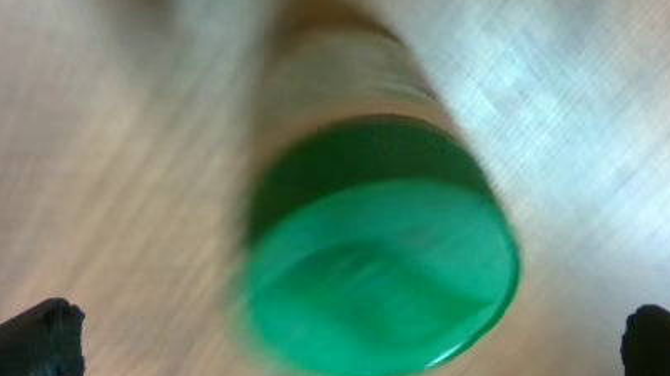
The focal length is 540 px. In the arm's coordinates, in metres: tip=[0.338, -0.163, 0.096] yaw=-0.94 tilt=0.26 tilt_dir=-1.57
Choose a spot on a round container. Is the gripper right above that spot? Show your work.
Round container: pixel (383, 274)
Spot straight below the gripper: (346, 258)
Offset right in the image: about 0.007 m
Offset up in the image: about -0.006 m
Image right, in the arm's axes = (cos(yaw), sin(yaw)) = (cos(-0.94), sin(-0.94)) = (0.590, -0.808)
Image up, in the arm's axes = (-sin(yaw), cos(yaw)) = (0.808, 0.590)
Move = offset right * image right + offset up * image up = 0.007 * (0.590, -0.808) + (-0.006) * (0.808, 0.590) = (-0.001, -0.009) m
Target = tip + move = (0.338, -0.163) + (-0.001, -0.009) = (0.337, -0.172) m
Length of the move = sqrt((-0.001)^2 + (-0.009)^2) = 0.009 m
Lined up (within 0.02 m)? 0.009 < 0.02, so yes
